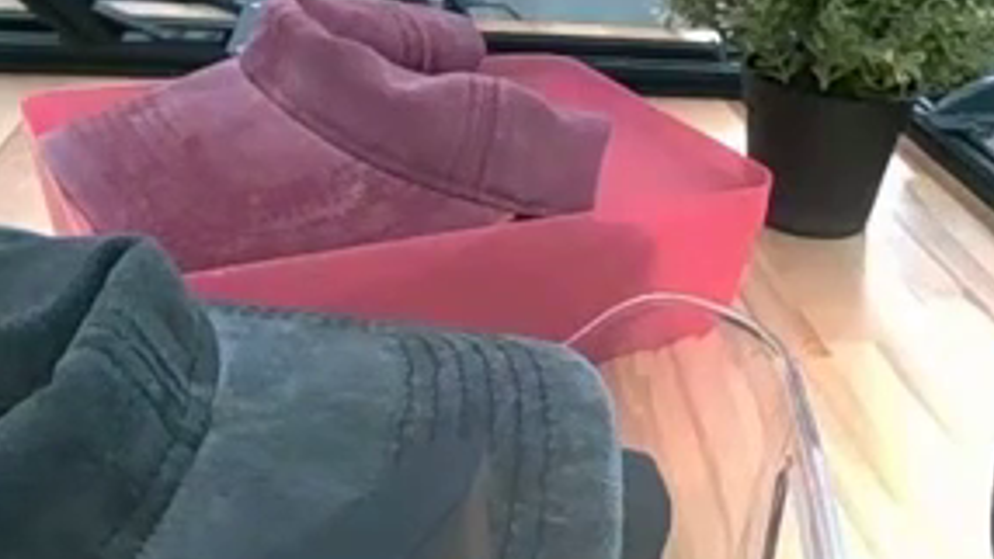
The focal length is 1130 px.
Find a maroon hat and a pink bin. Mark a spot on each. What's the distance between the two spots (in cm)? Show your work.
Maroon hat: at (304, 151), depth ≈ 39.0 cm
Pink bin: at (512, 279), depth ≈ 39.8 cm
Difference across the image ≈ 8.4 cm
Depth difference = 39.8 - 39.0 = 0.8 cm
Distance = sqrt(difference across the image^2 + depth difference^2) = sqrt(8.4^2 + 0.8^2) = 8.4 cm
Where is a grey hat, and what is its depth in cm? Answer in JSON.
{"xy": [137, 432], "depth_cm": 18.4}
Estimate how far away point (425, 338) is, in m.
0.239
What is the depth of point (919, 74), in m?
0.497
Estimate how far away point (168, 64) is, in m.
0.690
